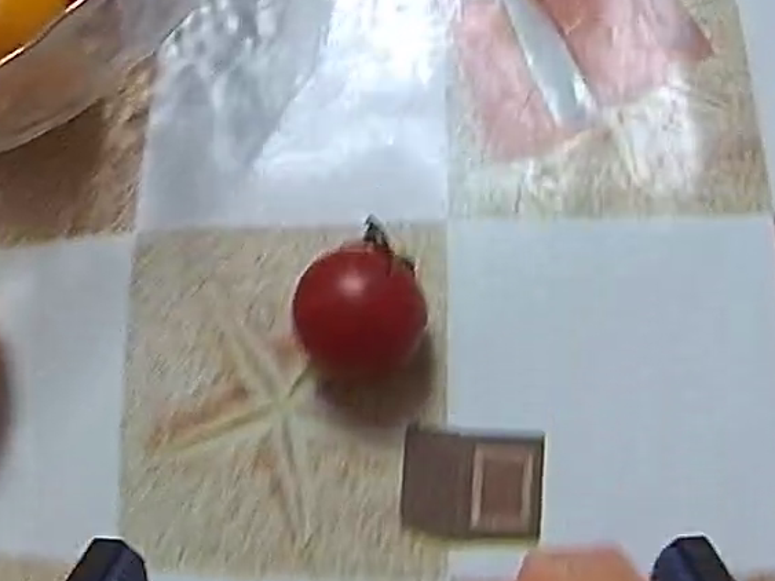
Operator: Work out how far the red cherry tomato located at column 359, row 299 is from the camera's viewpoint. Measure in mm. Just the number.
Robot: 137
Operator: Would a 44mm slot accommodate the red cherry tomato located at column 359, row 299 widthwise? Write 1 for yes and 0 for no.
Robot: 1
